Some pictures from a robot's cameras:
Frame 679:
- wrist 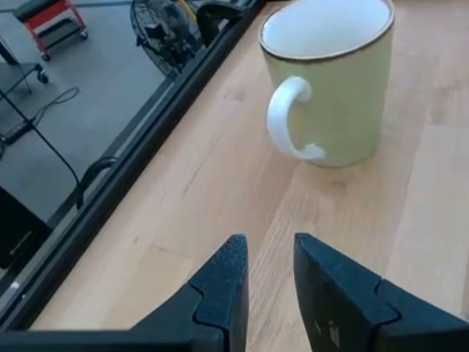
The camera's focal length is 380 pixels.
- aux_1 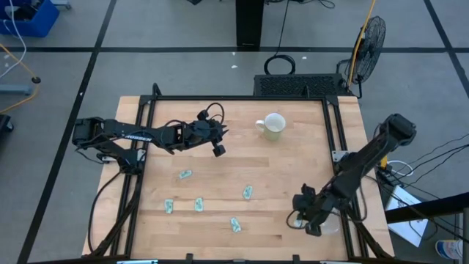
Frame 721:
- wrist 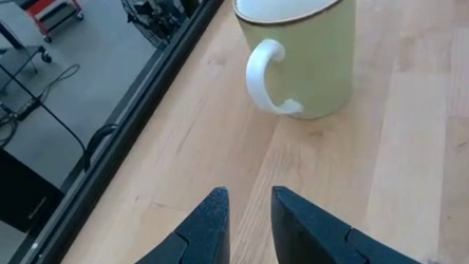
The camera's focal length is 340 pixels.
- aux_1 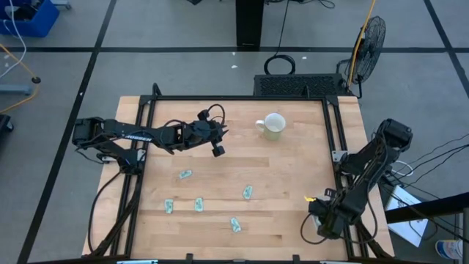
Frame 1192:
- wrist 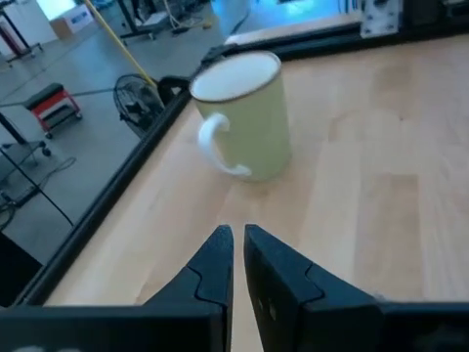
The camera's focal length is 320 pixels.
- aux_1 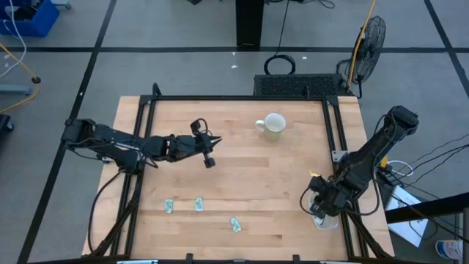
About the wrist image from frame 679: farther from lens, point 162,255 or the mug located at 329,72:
Point 162,255
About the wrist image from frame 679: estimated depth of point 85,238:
348 millimetres
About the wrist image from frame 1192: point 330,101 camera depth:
448 millimetres
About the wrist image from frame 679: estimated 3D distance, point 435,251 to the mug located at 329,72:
143 millimetres
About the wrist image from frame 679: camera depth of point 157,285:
301 millimetres
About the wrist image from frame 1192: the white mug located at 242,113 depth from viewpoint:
303 millimetres
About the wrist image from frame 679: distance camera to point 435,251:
257 millimetres
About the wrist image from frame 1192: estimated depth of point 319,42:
560 millimetres
